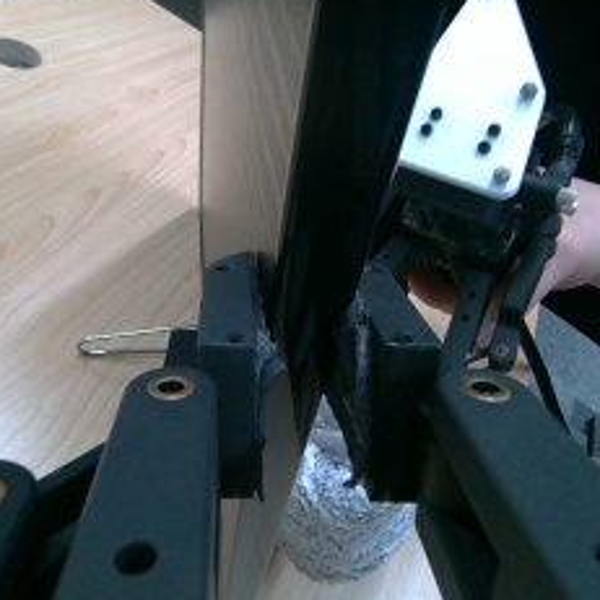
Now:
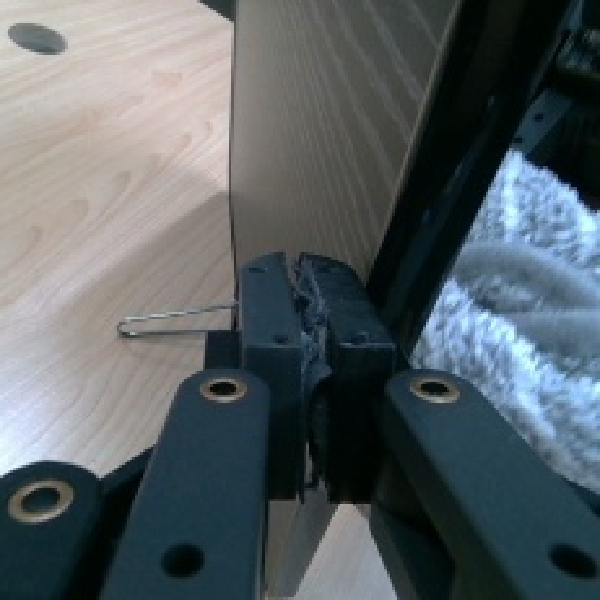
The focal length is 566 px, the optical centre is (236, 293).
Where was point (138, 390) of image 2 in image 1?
[97, 411]
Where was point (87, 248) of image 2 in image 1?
[51, 264]
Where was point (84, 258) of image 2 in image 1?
[48, 275]
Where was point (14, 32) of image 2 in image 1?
out of view
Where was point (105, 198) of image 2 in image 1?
[73, 214]
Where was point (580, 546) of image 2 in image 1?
on the gripper
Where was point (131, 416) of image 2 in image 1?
[87, 438]
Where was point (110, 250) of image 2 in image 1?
[75, 267]
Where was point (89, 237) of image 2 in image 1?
[54, 254]
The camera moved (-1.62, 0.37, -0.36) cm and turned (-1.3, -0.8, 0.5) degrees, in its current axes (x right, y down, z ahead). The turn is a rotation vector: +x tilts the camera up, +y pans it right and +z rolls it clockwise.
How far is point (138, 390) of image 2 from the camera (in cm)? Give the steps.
Match in image 1: (97, 411)
Lens distortion: small
Corrected for the turn = (97, 411) rotated by (1.3, 0.8, -0.5) degrees = (107, 398)
Shift in x = 107 - 138 = -31 px
Pixels from centre = 107 - 236 = -129 px
Depth = (focal length * move right - pixels from centre * move ahead) / shift = (566 * (-1.62) - (-129) * (-0.36)) / (-31) = (-916.92 - 46.44) / (-31) = -963.36 / (-31) = 31.1 cm
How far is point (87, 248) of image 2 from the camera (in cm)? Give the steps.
Match in image 1: (51, 264)
Lens distortion: small
Corrected for the turn = (51, 264) rotated by (1.3, 0.8, -0.5) degrees = (59, 253)
Shift in x = 59 - 87 = -28 px
Pixels from centre = 59 - 236 = -177 px
Depth = (focal length * move right - pixels from centre * move ahead) / shift = (566 * (-1.62) - (-177) * (-0.36)) / (-28) = (-916.92 - 63.72) / (-28) = -980.64 / (-28) = 35.0 cm
